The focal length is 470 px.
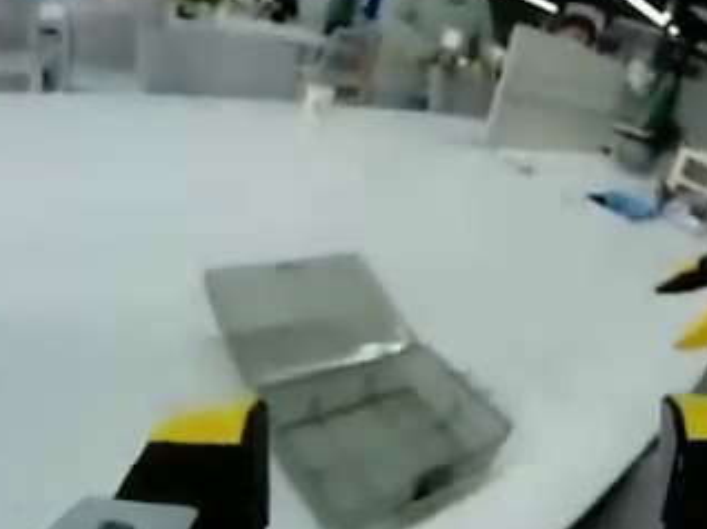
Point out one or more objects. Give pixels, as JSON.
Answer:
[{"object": "clear plastic compartment box", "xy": [374, 434]}]

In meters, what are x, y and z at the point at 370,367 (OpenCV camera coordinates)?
(0.012, 0.085, 0.385)

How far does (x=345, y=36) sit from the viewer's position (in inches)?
114.74

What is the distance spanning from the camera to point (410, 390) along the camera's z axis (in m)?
0.42

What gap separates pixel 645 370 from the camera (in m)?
0.49

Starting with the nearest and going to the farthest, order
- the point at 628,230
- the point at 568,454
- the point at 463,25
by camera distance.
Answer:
the point at 568,454 → the point at 628,230 → the point at 463,25

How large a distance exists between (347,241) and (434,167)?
1.505 feet

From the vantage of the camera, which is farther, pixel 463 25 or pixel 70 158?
pixel 463 25

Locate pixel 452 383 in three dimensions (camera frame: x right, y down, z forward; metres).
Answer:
(0.079, 0.100, 0.380)

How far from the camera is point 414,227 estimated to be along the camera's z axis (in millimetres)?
729

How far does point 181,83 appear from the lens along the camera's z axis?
1144 mm

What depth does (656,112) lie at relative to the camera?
176.3 cm

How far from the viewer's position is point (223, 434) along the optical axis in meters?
0.10

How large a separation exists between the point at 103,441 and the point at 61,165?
529 mm

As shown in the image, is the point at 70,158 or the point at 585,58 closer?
the point at 70,158

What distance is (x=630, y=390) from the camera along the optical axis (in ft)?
1.48

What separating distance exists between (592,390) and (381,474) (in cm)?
26.0

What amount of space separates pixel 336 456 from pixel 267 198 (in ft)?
1.51
